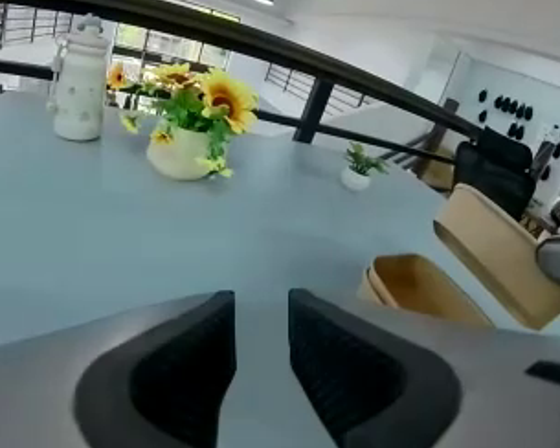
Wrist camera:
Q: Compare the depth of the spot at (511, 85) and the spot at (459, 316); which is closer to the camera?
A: spot at (459, 316)
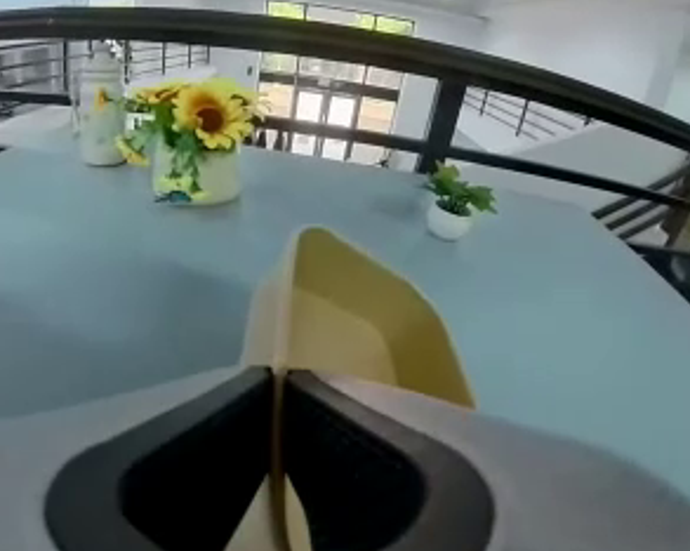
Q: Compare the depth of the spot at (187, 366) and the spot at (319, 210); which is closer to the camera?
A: spot at (187, 366)
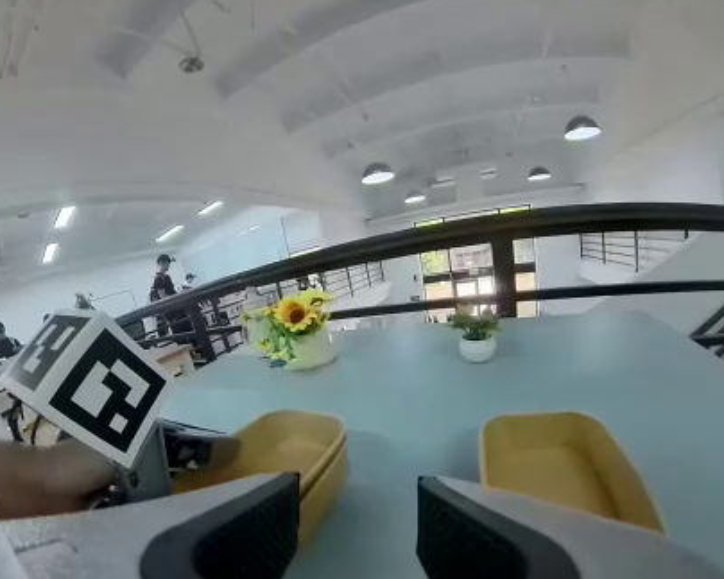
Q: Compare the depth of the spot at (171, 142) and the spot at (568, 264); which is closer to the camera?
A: spot at (171, 142)
